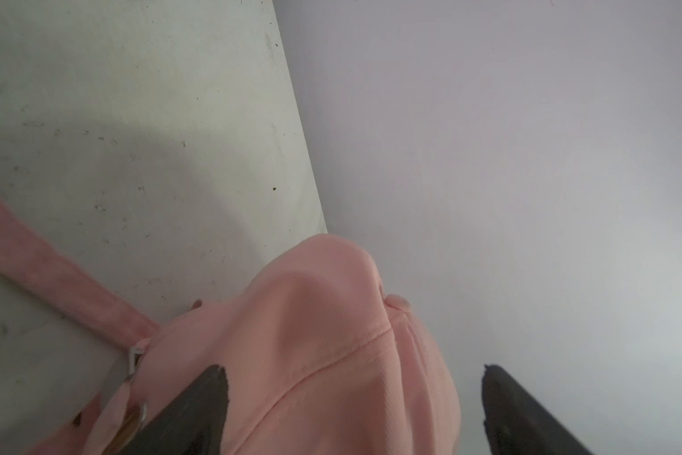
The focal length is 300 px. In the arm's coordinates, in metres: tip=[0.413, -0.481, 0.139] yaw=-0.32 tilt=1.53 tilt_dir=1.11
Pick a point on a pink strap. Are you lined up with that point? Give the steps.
Pink strap: at (97, 307)
Spot straight below the gripper: (76, 431)
Offset right in the image ≈ -0.024 m (measured parallel to the ground, though from here the point appears right of the landing spot)
Offset up in the image ≈ 0.035 m
Image right, in the arm's axes = (cos(yaw), sin(yaw)) = (cos(-0.32), sin(-0.32)) = (0.949, -0.315)
Image up, in the arm's axes = (-sin(yaw), cos(yaw)) = (0.315, 0.949)
Move = offset right × image right + offset up × image up = -0.024 × (0.949, -0.315) + 0.035 × (0.315, 0.949) = (-0.012, 0.041) m
Target = tip + move = (0.413, -0.481) + (-0.012, 0.041) = (0.401, -0.440) m
Length of the move = √((-0.012)² + 0.041²) = 0.043 m
Lined up (within 0.02 m)? 0.043 ≥ 0.02, so no
